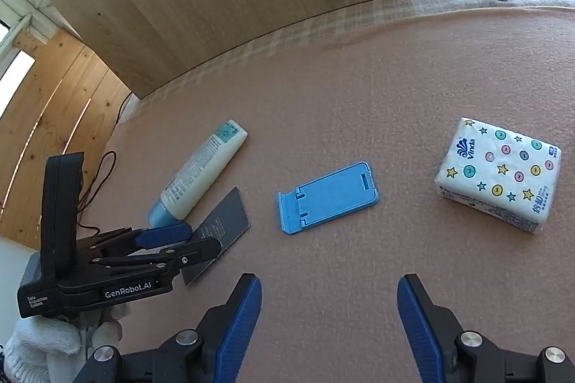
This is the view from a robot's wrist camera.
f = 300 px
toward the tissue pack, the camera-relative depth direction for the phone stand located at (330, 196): closer
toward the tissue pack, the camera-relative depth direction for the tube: closer
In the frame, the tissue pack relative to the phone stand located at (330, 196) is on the right.
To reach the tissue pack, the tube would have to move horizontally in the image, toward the right.
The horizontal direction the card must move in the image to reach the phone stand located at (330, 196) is right.
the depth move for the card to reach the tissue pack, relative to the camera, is closer
